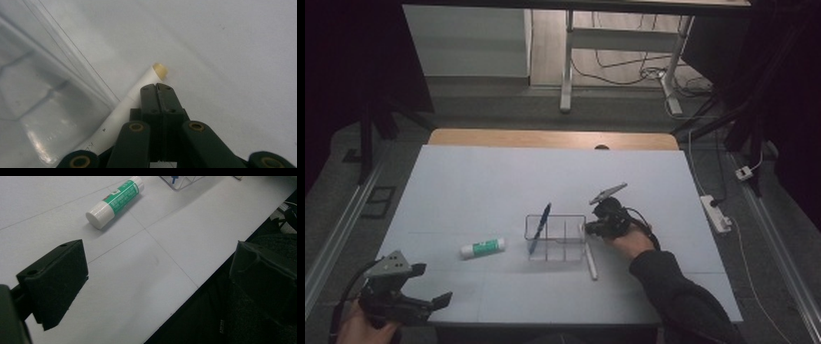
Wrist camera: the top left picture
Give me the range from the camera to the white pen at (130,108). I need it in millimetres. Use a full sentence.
Measured from the camera, the white pen at (130,108) is 92 millimetres away.
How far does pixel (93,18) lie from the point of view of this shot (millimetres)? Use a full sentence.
The distance between the lens and pixel (93,18) is 139 millimetres.
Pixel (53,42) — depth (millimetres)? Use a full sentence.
The distance from the camera to pixel (53,42) is 135 millimetres.
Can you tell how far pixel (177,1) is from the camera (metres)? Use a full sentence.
Along the camera's viewing axis, pixel (177,1) is 0.139 metres out.
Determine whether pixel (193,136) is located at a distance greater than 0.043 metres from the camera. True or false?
true
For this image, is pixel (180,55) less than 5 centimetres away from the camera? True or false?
false
